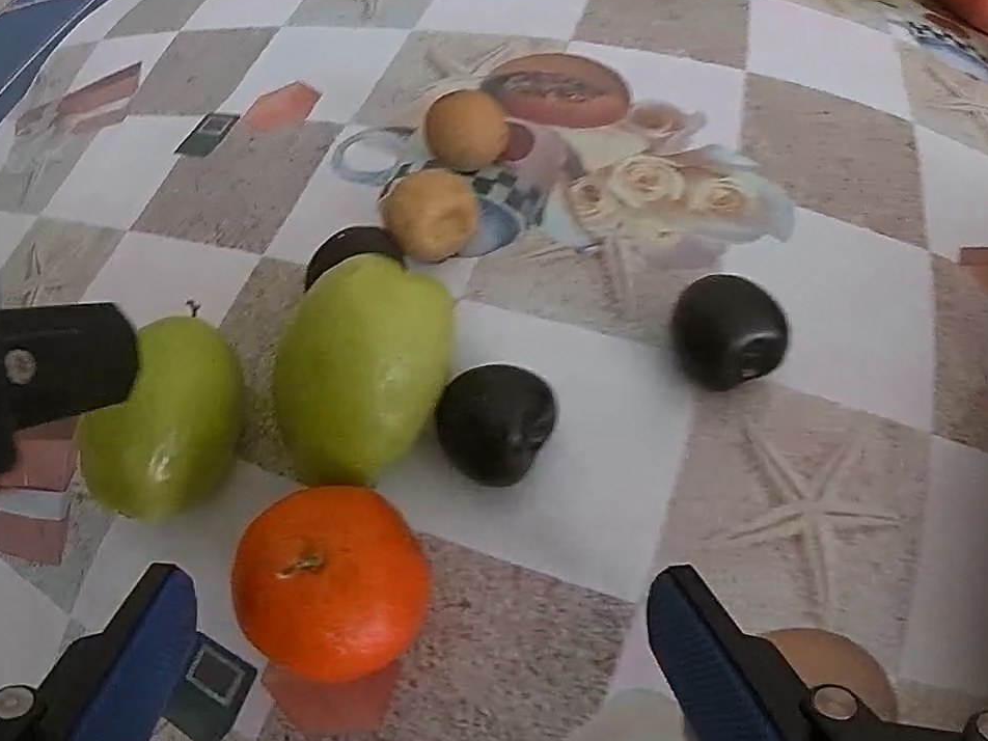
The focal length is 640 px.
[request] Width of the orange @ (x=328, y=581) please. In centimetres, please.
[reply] About 3.8 cm across.
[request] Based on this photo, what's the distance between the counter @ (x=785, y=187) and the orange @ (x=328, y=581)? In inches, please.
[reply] Close to 6.6 in.
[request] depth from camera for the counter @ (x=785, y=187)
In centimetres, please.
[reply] I'd estimate 16.1 cm.
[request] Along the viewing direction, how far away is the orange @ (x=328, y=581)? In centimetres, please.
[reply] It's about 11.0 cm away.
